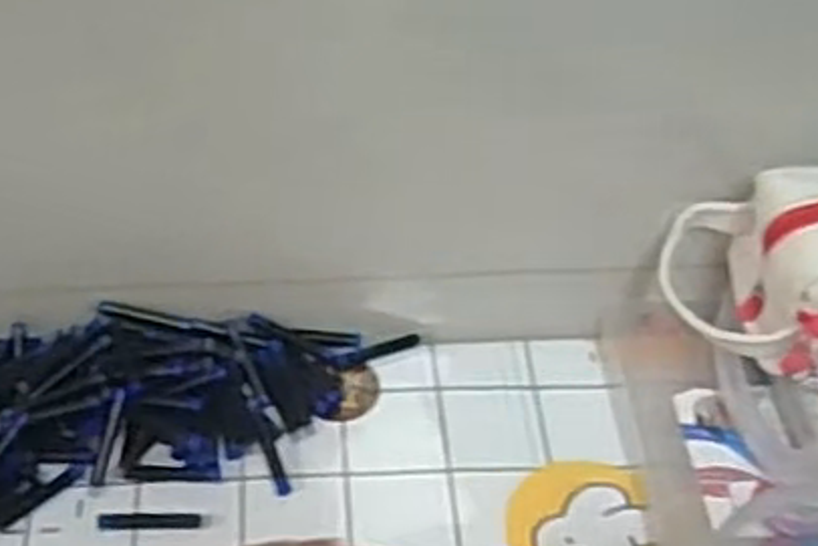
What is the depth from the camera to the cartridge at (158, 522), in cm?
57.0
